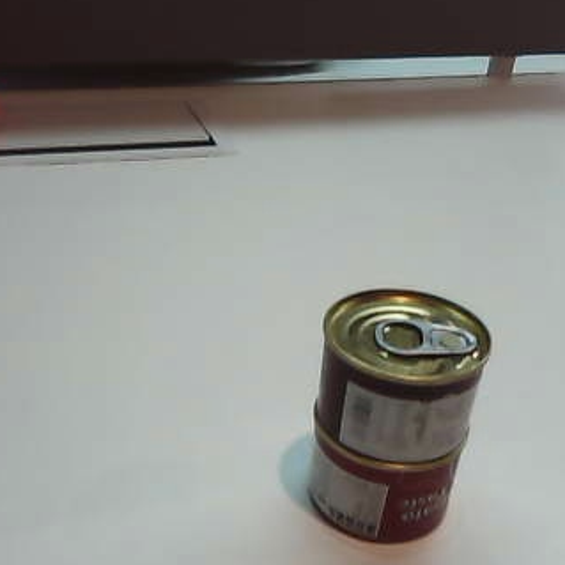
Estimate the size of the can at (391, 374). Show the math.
Actual span ~ 4.8 cm
Opposite edges: (323, 368), (476, 383)
Span in the image = sqrt((476 - 323)**2 + (383 - 368)**2) = 154 px
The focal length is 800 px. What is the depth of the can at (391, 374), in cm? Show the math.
Depth = focal length * actual span / span in the image = 800 * 4.8 / 154 = 24.9 cm
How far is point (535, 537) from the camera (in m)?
0.290
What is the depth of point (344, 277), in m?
0.435
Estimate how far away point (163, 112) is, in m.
0.625
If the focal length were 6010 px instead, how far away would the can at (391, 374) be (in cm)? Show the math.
Depth = focal length * actual span / span in the image = 6010 * 4.8 / 154 = 187.3 cm
